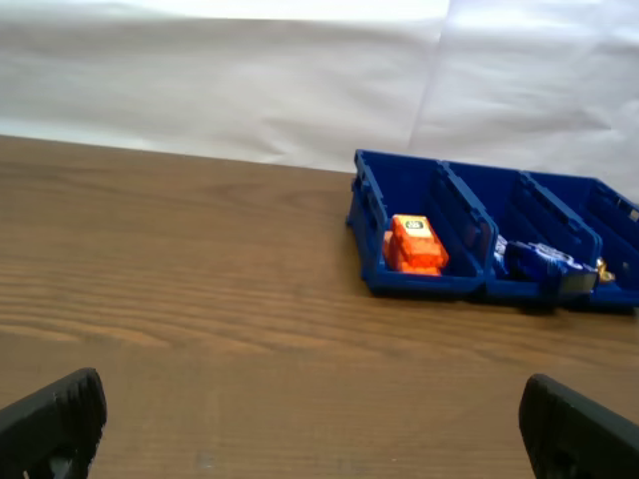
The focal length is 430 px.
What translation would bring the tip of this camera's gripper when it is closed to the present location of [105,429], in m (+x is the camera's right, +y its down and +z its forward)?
(-0.122, 0.076, 0.151)

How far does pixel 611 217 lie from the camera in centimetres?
47.4

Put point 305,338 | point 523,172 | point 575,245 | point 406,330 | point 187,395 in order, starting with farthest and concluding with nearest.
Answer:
point 523,172
point 575,245
point 406,330
point 305,338
point 187,395

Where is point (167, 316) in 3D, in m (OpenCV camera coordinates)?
(-0.118, 0.059, 0.330)

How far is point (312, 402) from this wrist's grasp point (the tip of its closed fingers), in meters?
0.20

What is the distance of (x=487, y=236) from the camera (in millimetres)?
370

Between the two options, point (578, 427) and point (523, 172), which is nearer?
point (578, 427)

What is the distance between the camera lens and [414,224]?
1.339 ft

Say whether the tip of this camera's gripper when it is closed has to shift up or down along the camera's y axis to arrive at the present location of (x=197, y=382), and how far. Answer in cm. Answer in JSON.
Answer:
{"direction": "down", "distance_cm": 6.0}

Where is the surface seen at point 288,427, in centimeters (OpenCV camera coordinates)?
(-2.0, 11.8, 26.8)

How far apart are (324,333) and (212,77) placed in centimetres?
35.0

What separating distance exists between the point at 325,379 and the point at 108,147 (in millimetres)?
441

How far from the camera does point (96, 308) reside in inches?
12.79

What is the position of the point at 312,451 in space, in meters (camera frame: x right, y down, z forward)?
(-0.005, 0.128, 0.258)

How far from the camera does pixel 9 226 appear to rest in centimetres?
39.0

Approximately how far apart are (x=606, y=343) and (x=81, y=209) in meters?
0.52

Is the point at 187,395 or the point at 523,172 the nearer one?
the point at 187,395

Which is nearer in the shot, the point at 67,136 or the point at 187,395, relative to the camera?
the point at 187,395

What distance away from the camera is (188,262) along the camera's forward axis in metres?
0.39

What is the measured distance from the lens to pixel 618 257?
18.04 inches

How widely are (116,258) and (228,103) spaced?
25.6 centimetres

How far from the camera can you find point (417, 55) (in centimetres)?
52.6

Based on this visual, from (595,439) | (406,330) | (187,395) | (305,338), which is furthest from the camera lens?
(406,330)

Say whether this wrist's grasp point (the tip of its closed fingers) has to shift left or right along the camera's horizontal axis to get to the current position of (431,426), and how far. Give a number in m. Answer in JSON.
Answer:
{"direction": "right", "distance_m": 0.078}

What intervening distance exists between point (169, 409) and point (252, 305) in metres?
0.11

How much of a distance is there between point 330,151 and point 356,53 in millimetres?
126

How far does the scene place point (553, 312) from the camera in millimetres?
418
